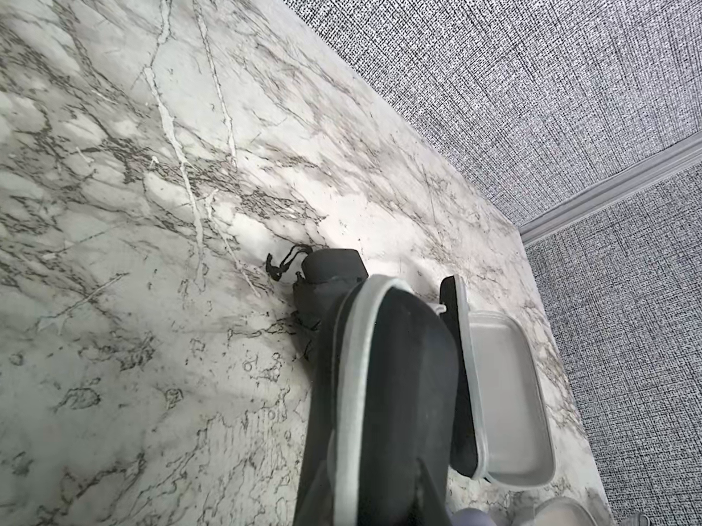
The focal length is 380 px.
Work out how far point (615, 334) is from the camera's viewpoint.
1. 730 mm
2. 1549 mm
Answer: 1. 730 mm
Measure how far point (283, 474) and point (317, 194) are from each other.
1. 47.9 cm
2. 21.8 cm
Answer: 2. 21.8 cm
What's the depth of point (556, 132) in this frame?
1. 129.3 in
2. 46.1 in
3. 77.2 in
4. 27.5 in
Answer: 4. 27.5 in
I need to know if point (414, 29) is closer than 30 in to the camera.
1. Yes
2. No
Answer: 1. Yes
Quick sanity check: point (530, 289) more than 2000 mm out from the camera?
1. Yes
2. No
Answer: 2. No
